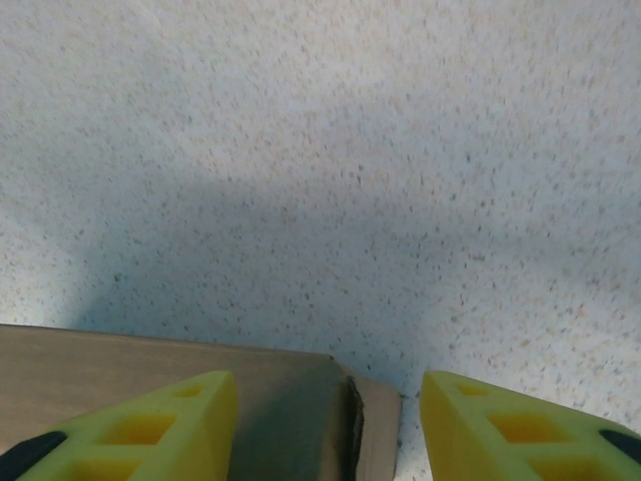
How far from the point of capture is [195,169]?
0.339 meters

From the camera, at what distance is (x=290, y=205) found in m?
0.306

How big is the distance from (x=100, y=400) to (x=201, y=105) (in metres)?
0.302

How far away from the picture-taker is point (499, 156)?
0.908 ft

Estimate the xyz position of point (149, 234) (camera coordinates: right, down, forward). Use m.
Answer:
(-0.146, -0.008, 0.332)

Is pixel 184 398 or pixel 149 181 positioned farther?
pixel 149 181

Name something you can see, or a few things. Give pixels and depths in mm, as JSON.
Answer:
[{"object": "paper box", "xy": [120, 362], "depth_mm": 124}]

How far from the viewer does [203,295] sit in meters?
0.303

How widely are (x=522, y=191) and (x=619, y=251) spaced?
0.221ft

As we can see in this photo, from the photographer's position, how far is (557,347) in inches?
9.22

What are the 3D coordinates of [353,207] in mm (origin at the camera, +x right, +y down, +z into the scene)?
(23, -27, 293)

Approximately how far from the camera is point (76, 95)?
1.331 ft

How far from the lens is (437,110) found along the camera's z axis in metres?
0.299

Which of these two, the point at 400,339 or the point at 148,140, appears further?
the point at 148,140

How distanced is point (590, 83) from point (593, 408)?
0.715 feet

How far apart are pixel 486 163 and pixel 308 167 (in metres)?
0.132

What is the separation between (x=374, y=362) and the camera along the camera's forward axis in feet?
0.845
